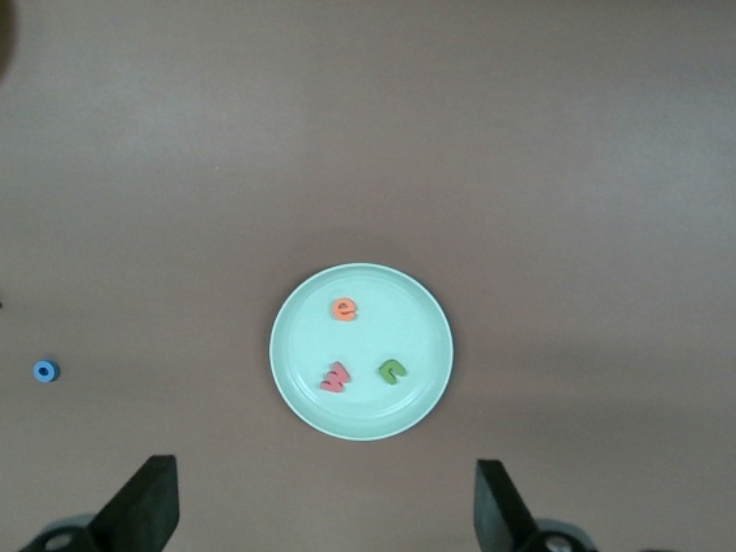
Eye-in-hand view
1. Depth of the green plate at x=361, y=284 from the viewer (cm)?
It's roughly 55.4 cm from the lens.
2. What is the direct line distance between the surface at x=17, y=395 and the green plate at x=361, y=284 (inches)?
Around 16.8 in, point to point.
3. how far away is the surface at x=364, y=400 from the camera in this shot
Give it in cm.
Estimated at 57.5 cm.
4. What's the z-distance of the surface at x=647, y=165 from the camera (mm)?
Looks like 537 mm.
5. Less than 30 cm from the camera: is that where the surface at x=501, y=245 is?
No.
